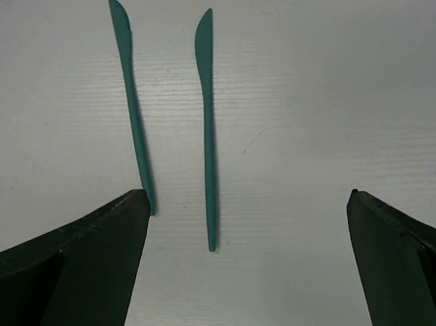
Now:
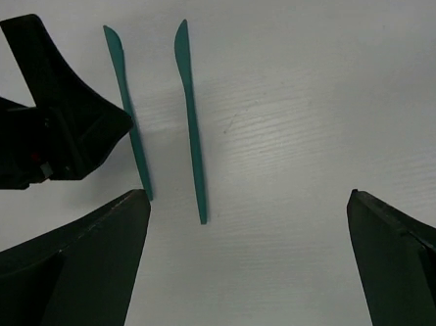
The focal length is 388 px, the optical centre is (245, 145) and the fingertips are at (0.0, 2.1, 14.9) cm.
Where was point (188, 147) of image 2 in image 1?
[201, 162]
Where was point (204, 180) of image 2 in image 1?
[216, 202]
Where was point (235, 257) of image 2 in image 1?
[243, 290]
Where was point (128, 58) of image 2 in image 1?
[137, 42]
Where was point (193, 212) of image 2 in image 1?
[201, 237]
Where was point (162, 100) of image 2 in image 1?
[174, 100]
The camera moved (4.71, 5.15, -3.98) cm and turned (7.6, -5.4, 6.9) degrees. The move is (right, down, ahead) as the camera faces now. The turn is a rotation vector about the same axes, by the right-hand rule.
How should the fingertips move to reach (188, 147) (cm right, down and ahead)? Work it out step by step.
Match in image 1: (201, 162)
Lens distortion: small
Without the rotation = (201, 162) rotated by (-7.6, 5.4, -6.9) degrees = (243, 217)
Disparity in y = 217 - 147 = 70 px
Pixels from centre = 217 - 145 = 72 px
Depth = (focal length * move down - pixels from centre * move ahead) / disparity = (388 * 5.15 - 72 * (-3.98)) / 70 = (1998.2 - (-286.56)) / 70 = 2284.76 / 70 = 32.6 cm
Right of the camera = (x - centre x) * depth / focal length = (188 - 245) * 32.6 / 388 = -4.8 cm
Down from the camera = (y - centre y) * depth / focal length = (147 - 145) * 32.6 / 388 = 0.2 cm
From the fingertips = (right, down, depth) - fingertips = (-4.8, 0.2, 32.6) - (0.0, 2.1, 14.9) = (-4.8, -1.9, 17.7) cm
Between the fingers? no
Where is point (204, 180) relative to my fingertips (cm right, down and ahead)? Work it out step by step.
Match in image 1: (216, 202)
Lens distortion: small
Without the rotation = (216, 202) rotated by (-7.6, 5.4, -6.9) degrees = (263, 257)
Disparity in y = 257 - 180 = 77 px
Pixels from centre = 257 - 145 = 112 px
Depth = (focal length * move down - pixels from centre * move ahead) / disparity = (388 * 5.15 - 112 * (-3.98)) / 77 = (1998.2 - (-445.76)) / 77 = 2443.96 / 77 = 31.7 cm
Right of the camera = (x - centre x) * depth / focal length = (204 - 245) * 31.7 / 388 = -3.3 cm
Down from the camera = (y - centre y) * depth / focal length = (180 - 145) * 31.7 / 388 = 2.9 cm
From the fingertips = (right, down, depth) - fingertips = (-3.3, 2.9, 31.7) - (0.0, 2.1, 14.9) = (-3.3, 0.8, 16.8) cm
Between the fingers? no
